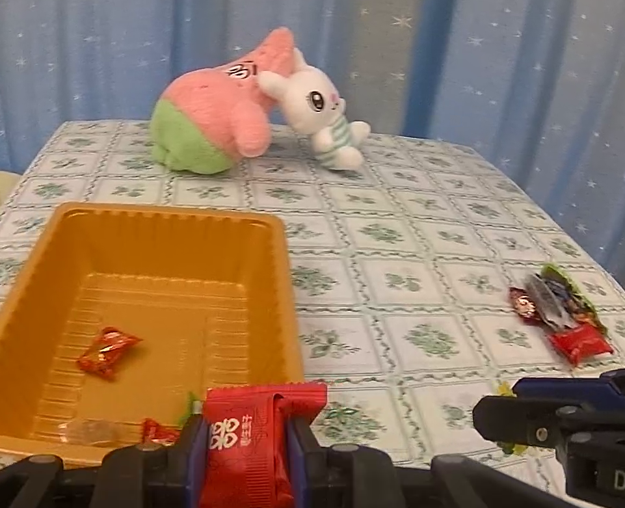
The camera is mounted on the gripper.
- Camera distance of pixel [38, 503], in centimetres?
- The range from the camera to pixel [38, 503] is 6.6 centimetres.
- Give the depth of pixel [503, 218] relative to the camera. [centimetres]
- Pixel [503, 218] sits 69.6 centimetres from the camera.
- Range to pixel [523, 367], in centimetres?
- From where the picture was taken, pixel [523, 367] is about 43.6 centimetres away.
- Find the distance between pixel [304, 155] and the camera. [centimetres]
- Relative to the camera, pixel [304, 155] sits at a depth of 76.0 centimetres.
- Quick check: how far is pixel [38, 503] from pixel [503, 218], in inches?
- The straight-line distance between pixel [38, 503] and pixel [503, 218] is 28.4 inches.
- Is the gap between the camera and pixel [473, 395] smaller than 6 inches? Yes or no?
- no
